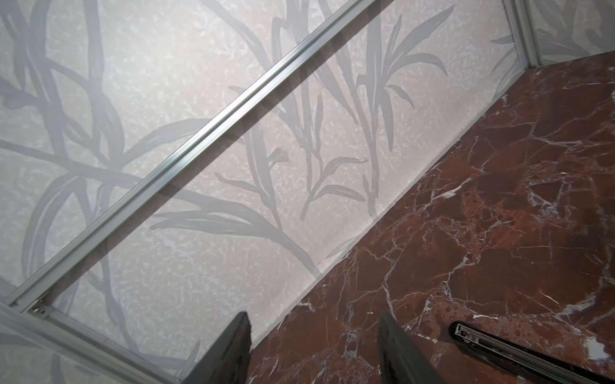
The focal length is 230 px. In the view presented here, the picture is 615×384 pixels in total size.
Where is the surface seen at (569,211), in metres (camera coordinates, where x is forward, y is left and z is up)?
(0.311, -0.369, -0.026)

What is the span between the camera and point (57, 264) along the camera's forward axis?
1.321 feet

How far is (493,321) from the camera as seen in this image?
0.927 ft

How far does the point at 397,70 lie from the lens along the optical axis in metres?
0.55

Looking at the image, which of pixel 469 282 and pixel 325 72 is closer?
pixel 469 282

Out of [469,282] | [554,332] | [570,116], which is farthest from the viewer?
[570,116]

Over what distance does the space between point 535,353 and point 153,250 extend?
1.947 ft

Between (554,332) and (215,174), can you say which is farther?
(215,174)

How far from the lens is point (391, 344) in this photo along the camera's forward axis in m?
0.07

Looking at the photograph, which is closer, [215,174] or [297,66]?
[297,66]

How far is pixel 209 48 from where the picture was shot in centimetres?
43.2

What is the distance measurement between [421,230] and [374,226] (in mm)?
121

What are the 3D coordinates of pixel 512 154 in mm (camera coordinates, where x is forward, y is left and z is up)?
(442, -405, 69)

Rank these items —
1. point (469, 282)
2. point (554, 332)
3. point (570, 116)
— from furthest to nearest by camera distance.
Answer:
1. point (570, 116)
2. point (469, 282)
3. point (554, 332)

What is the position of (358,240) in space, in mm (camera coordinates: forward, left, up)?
(564, -128, -113)

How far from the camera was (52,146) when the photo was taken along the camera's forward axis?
396 mm

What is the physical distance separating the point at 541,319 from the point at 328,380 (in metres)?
0.30

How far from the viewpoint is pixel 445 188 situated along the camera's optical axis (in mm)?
493

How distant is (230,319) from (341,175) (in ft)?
1.36

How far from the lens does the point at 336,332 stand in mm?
419

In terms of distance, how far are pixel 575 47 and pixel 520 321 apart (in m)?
0.70

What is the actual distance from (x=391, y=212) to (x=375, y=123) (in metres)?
0.21

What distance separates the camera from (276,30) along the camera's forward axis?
458 millimetres
